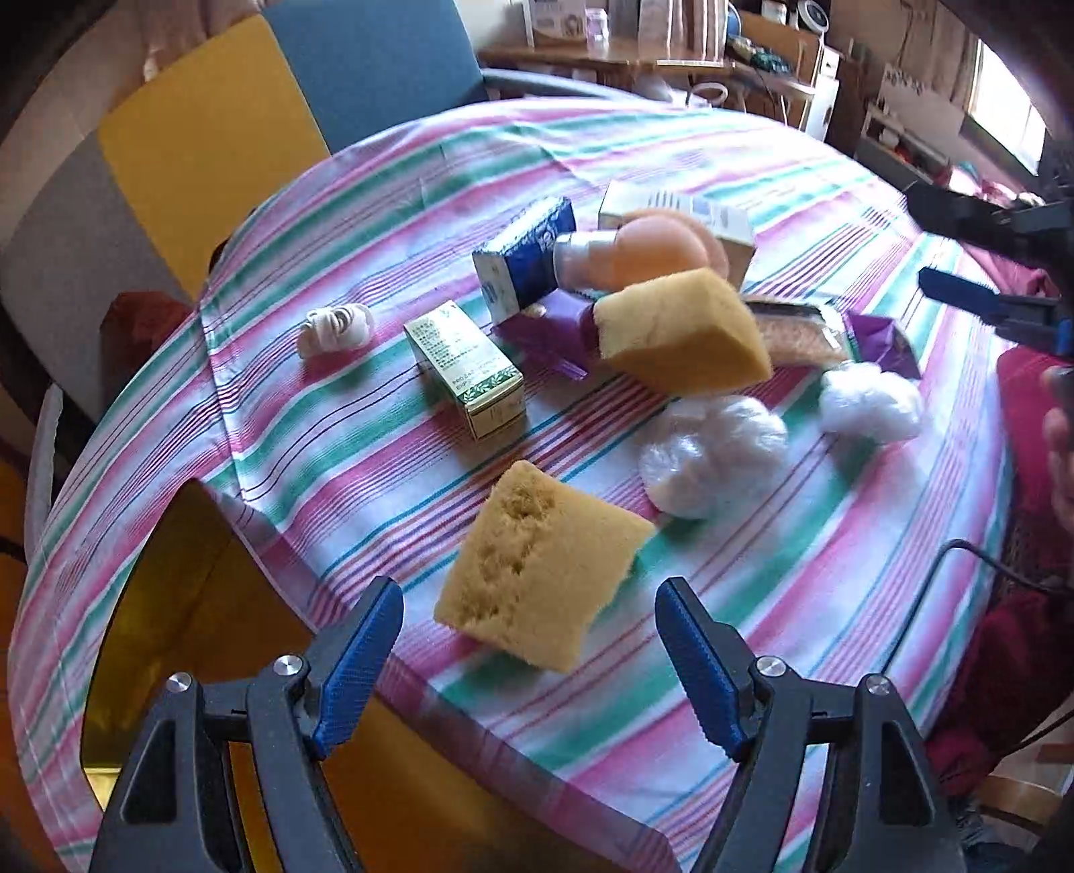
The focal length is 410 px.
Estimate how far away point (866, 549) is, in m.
0.165
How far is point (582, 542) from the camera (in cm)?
15.0
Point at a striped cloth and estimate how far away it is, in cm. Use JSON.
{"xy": [370, 477], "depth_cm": 20.5}
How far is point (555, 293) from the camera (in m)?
0.215
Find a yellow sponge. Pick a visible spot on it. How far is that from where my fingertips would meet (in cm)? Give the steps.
Where the fingertips would meet: at (527, 576), depth ≈ 13.1 cm
Yellow sponge: at (546, 556), depth ≈ 15.0 cm
Ahead = object depth - fingertip depth = 15.0 - 13.1 = 1.9 cm
Right of the fingertips ≈ 0.7 cm
Down from the fingertips ≈ -0.3 cm
Total distance = sqrt(ahead^2 + right^2 + down^2) = sqrt(1.9^2 + 0.7^2 + (-0.3)^2) = 2.0 cm
